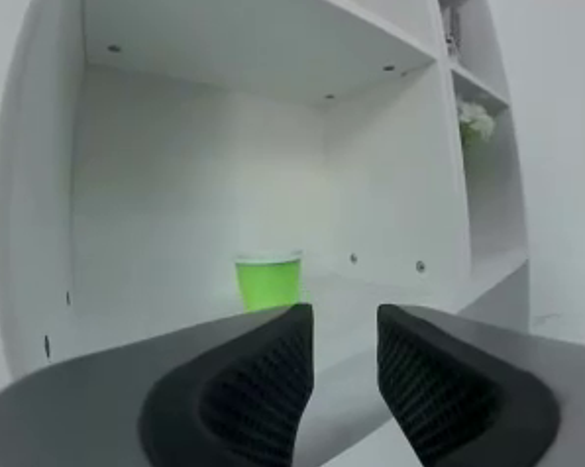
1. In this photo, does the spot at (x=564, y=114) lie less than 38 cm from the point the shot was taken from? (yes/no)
No.
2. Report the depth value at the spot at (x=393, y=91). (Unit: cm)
37.1
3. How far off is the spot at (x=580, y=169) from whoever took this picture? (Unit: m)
0.491
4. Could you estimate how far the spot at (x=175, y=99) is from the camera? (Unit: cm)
37.1
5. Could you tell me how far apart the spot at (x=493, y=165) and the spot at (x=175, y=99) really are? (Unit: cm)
59.1
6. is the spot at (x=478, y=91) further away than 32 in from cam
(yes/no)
No.
